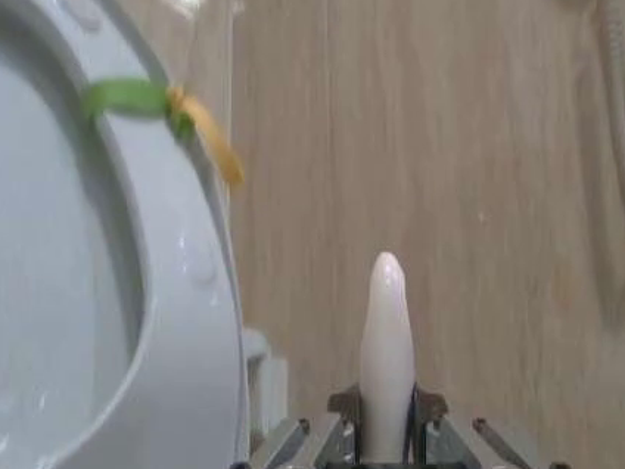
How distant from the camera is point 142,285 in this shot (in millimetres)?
414

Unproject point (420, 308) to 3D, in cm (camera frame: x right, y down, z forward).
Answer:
(15.3, 7.9, 65.9)

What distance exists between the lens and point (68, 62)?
1.478ft

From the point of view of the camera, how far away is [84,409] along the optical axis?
380 millimetres

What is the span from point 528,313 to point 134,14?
29.02 inches

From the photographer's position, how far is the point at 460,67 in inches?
26.45

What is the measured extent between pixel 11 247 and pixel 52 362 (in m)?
0.075

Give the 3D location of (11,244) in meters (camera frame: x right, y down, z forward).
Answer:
(-0.232, 0.006, 0.396)

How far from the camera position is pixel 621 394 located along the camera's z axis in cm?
48.1

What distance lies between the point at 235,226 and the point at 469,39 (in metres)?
0.509

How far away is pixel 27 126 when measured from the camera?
17.19 inches

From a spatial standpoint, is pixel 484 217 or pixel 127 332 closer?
pixel 127 332

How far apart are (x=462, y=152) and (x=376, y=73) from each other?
19.4 cm

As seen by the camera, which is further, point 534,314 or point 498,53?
point 498,53

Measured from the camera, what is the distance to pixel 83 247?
43.1 centimetres

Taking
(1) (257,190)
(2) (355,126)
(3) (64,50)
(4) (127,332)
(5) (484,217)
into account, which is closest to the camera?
(4) (127,332)

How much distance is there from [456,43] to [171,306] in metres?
0.496

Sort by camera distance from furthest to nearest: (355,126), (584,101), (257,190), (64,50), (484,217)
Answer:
(257,190) → (355,126) → (484,217) → (584,101) → (64,50)

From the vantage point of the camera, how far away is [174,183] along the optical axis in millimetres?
460

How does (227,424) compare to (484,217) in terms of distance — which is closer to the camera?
(227,424)

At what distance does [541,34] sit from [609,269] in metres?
0.245

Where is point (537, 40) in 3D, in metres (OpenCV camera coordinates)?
(0.294, -0.191, 0.598)

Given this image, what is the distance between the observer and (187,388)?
401mm
